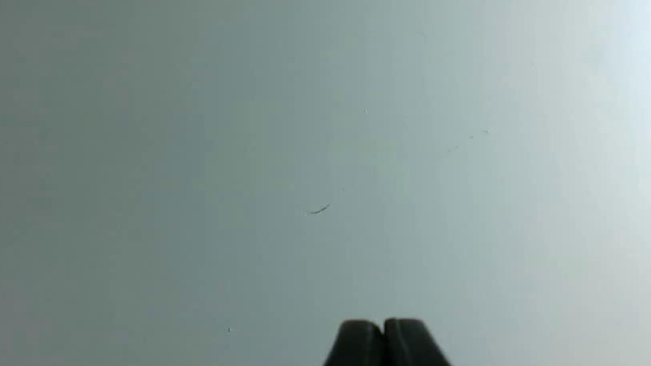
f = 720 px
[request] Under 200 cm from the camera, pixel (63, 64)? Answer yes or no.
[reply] Yes.
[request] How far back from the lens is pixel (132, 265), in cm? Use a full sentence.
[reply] The camera is separated from pixel (132, 265) by 80.1 cm.
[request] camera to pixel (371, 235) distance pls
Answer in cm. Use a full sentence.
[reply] Pixel (371, 235) is at a depth of 80.3 cm.
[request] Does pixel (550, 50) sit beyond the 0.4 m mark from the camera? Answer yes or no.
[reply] Yes.
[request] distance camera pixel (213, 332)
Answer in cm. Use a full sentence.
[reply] Pixel (213, 332) is at a depth of 79.6 cm.
